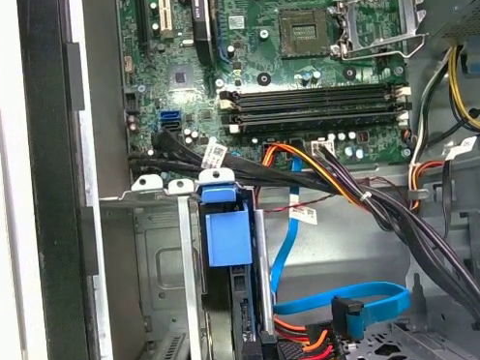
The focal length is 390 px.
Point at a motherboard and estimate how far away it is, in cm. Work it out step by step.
Pixel: (244, 61)
Edge pixels: (123, 70), (405, 70)
Span in the image = 405 - 123 = 282 px
True span ≈ 24.5 cm
Distance from the camera = focal length · true span / span in the image = 390 · 24.5 / 282 = 33.9 cm
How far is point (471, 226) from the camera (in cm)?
34.0
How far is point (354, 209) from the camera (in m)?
0.35
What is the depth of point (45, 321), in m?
0.17
